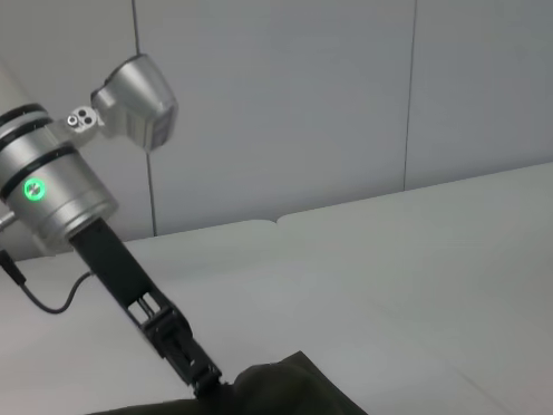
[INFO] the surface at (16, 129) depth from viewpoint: 42.3 cm.
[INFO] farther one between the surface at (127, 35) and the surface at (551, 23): The surface at (551, 23).
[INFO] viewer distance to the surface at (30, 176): 42.4 cm.
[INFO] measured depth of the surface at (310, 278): 73.6 cm.
